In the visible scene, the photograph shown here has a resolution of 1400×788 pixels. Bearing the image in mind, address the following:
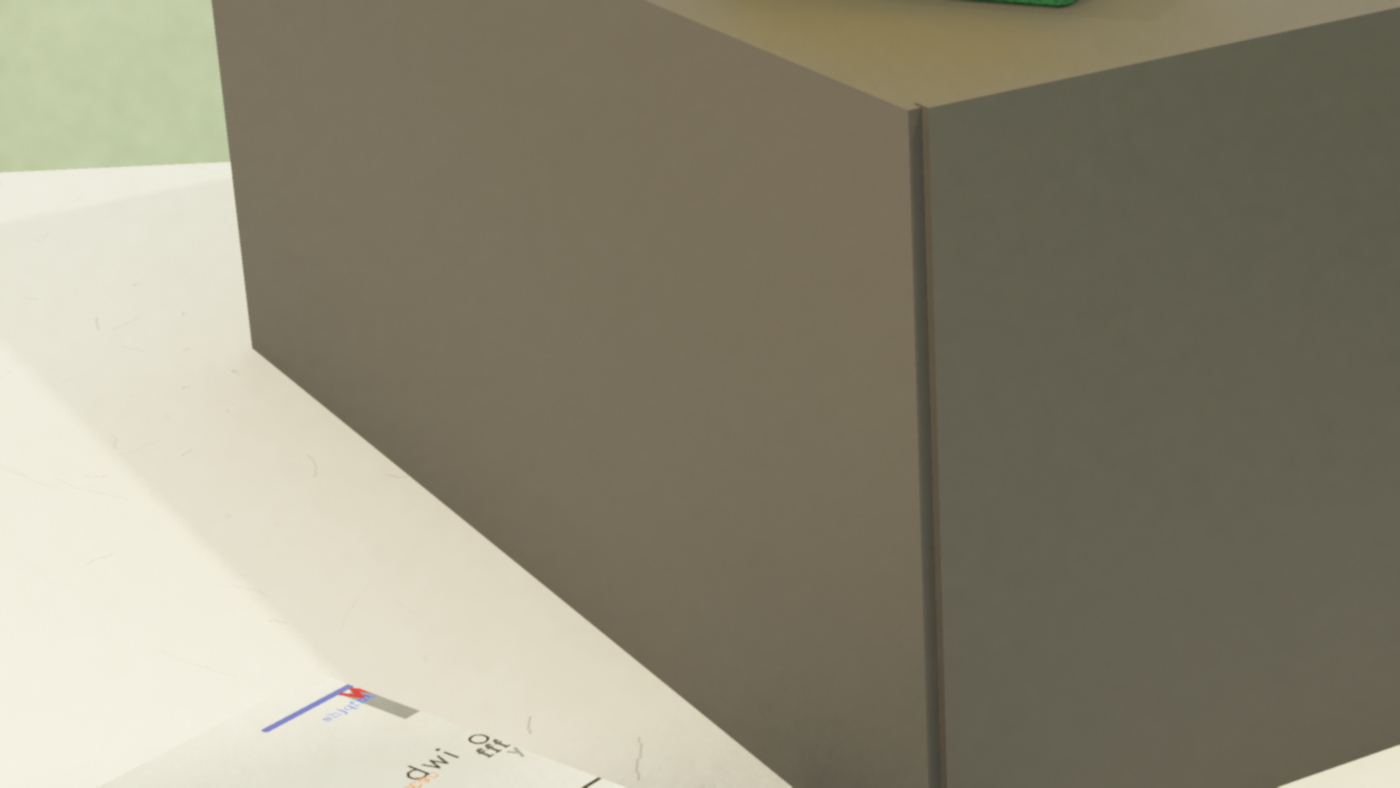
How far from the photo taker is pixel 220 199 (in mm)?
1265

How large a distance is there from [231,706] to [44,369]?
29.2 cm

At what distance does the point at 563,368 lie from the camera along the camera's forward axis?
2.774ft

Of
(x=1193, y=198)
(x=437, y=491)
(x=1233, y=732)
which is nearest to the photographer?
(x=1193, y=198)

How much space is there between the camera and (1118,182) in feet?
2.222

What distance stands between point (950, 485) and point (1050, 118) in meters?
0.085

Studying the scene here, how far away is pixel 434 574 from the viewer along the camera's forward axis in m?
0.907

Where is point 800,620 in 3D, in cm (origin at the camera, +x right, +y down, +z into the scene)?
(2.5, 5.6, 74.8)

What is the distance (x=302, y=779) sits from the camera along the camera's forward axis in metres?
0.677

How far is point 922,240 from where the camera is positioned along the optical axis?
2.164 ft

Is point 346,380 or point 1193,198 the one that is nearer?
point 1193,198

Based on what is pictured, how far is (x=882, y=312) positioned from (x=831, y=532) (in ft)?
0.229

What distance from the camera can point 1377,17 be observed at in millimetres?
699

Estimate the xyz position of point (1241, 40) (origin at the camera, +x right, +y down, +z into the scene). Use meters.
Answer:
(0.122, -0.080, 0.682)

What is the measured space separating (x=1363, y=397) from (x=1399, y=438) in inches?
0.71

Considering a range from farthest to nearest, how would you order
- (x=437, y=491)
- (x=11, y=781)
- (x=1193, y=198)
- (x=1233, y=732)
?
1. (x=437, y=491)
2. (x=11, y=781)
3. (x=1233, y=732)
4. (x=1193, y=198)

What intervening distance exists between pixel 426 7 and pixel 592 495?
0.497 feet

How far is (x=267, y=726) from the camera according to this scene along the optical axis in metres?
0.702

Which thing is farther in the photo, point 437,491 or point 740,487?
point 437,491

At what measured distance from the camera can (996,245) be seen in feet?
2.186

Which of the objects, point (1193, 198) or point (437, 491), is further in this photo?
point (437, 491)

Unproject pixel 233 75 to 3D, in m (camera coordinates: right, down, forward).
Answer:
(-0.162, -0.110, 1.046)

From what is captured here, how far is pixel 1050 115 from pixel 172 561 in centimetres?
37.3
